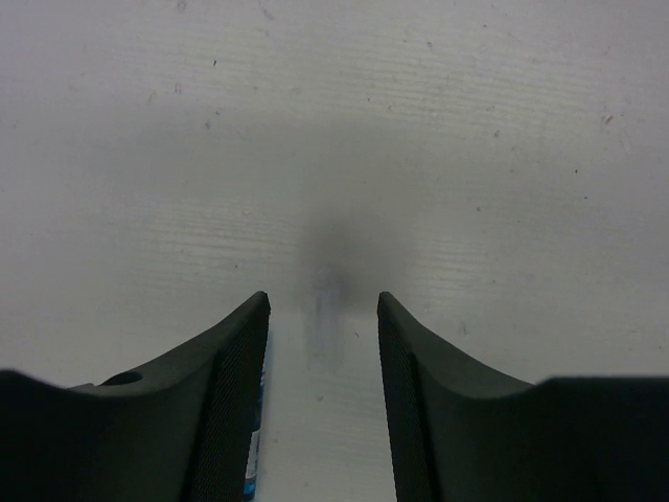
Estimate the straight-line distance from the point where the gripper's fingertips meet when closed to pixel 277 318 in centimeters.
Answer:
5.1

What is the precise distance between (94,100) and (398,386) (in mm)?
170

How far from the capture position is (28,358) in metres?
0.209

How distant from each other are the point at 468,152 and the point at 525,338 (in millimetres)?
90

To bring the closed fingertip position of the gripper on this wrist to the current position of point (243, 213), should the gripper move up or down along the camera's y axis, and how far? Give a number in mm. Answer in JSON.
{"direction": "up", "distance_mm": 42}

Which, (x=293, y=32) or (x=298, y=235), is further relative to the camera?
(x=298, y=235)

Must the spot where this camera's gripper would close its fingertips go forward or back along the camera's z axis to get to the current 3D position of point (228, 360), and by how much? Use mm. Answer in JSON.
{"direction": "back", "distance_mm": 53}

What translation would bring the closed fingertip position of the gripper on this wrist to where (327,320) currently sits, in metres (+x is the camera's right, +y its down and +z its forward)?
(0.002, 0.007, 0.044)

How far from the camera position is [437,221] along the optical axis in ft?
0.578

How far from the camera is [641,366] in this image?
0.189 meters

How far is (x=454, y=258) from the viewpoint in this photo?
18.0 centimetres

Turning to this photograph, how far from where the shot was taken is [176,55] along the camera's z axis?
16.4 cm

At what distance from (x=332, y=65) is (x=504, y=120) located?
0.237 feet

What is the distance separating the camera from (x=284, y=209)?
0.179 meters

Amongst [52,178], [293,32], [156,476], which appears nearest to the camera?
[156,476]

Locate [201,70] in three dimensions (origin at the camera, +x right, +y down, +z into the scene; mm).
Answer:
(-57, -75, 165)

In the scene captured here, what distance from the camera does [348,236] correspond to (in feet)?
0.592

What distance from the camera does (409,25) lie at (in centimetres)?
15.6

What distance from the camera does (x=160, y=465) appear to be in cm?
6.2

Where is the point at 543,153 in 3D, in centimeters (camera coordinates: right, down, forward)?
(8.3, -4.1, 16.6)

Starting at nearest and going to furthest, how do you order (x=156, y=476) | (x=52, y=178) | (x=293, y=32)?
(x=156, y=476) < (x=293, y=32) < (x=52, y=178)

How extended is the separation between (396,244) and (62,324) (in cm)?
17.0

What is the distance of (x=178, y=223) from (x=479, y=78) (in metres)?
0.141

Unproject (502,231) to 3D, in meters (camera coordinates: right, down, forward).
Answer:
(0.070, -0.010, 0.176)

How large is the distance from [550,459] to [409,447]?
0.055m

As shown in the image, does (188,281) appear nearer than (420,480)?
No

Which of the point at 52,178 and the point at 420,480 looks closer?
the point at 420,480
